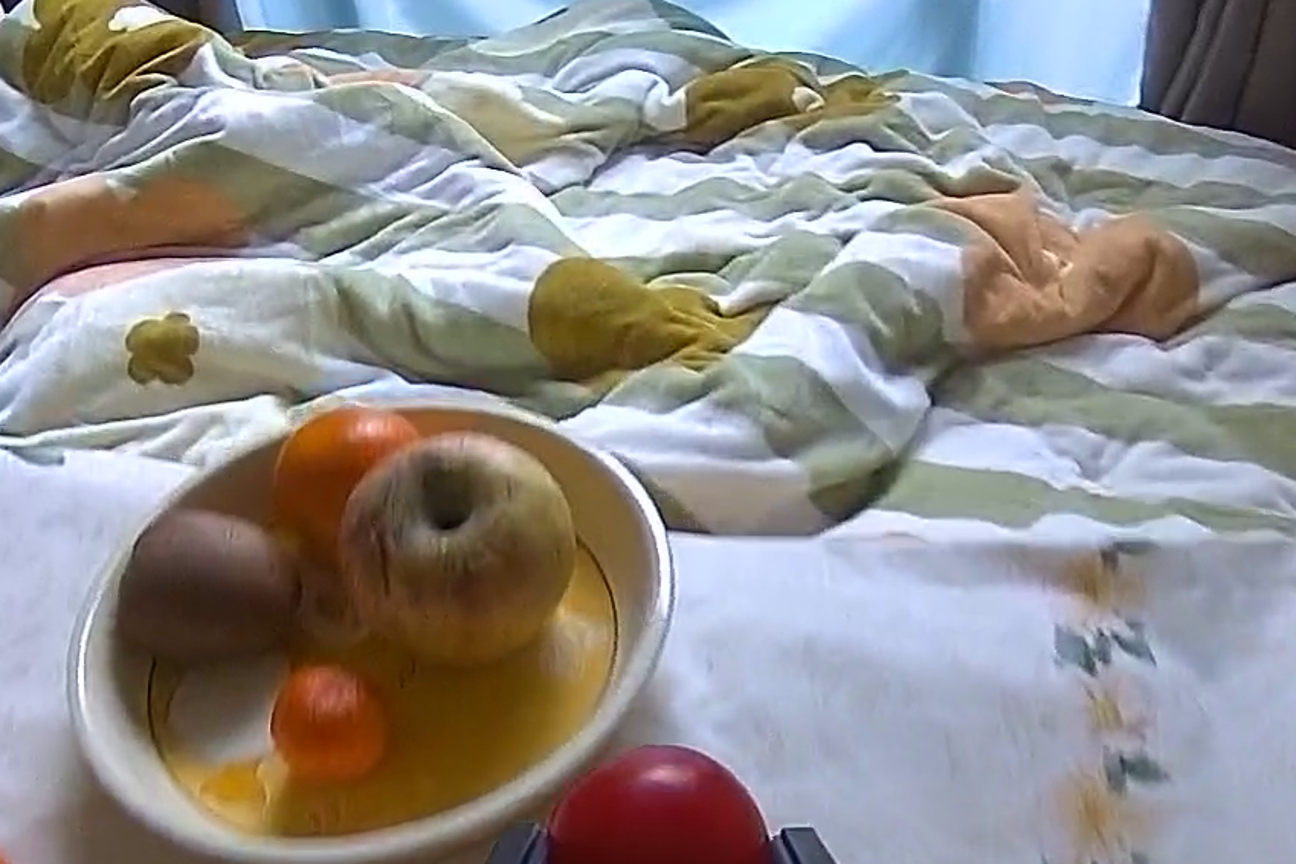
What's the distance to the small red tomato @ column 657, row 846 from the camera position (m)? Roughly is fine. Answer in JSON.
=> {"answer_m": 0.13}
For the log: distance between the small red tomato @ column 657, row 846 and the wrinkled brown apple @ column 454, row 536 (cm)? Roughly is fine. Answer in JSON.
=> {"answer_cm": 21}
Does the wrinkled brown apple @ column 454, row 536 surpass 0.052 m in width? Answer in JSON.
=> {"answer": true}
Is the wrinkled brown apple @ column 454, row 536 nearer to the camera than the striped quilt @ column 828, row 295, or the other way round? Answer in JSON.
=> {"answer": "wrinkled brown apple"}
